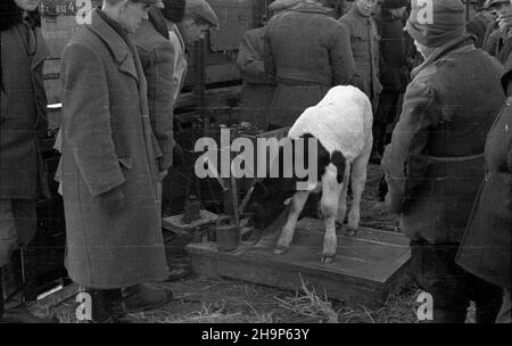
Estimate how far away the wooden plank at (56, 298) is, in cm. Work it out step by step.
Opposite edges: (32, 312), (78, 287)
Actual size ≈ 29.1 cm
Size in the image = √((78 - 32)² + (312 - 287)²) = 52 px
Focal length ≈ 630 px
Depth = focal length × actual size / size in the image = 630 × 29.1 / 52 = 352.6 cm
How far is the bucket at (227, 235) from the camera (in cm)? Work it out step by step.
Opposite edges: (227, 216), (227, 251)
Actual size ≈ 22.5 cm
Size in the image = 251 - 216 = 35 px
Depth = focal length × actual size / size in the image = 630 × 22.5 / 35 = 405.0 cm
